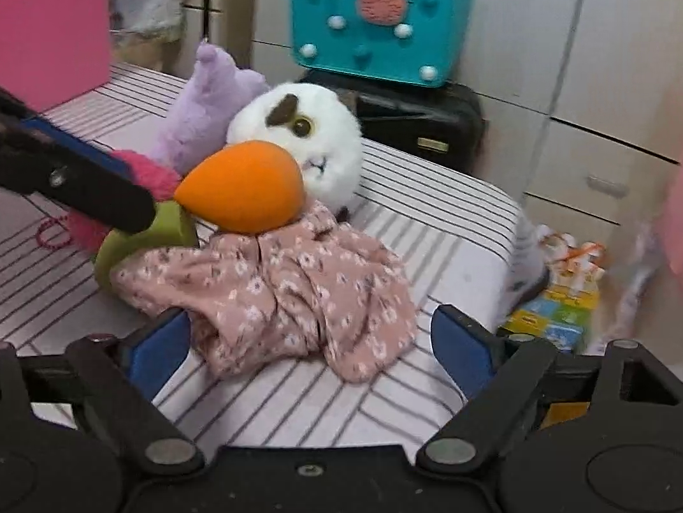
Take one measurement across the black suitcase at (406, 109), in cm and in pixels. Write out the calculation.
Actual span ≈ 34.9 cm
Opposite edges: (304, 74), (484, 136)
Span in the image = √((484 − 304)² + (136 − 74)²) = 190 px
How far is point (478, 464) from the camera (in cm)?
5.2
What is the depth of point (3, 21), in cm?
27.9
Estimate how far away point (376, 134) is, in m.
0.831
